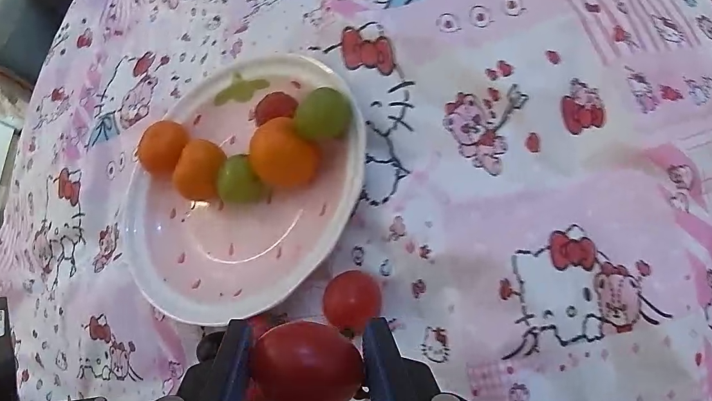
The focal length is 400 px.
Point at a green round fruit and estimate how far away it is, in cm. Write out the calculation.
Pixel: (325, 110)
Endpoints: (295, 113), (351, 113)
Apparent size = 351 − 295 = 56 px
Physical size ≈ 3.3 cm
Depth = focal length × physical size / apparent size = 400 × 3.3 / 56 = 23.6 cm
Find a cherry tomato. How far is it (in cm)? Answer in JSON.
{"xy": [308, 369], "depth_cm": 10.5}
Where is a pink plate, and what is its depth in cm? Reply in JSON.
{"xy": [203, 262], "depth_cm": 27.5}
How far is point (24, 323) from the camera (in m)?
0.336
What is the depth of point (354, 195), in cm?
20.8
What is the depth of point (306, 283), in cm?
22.4
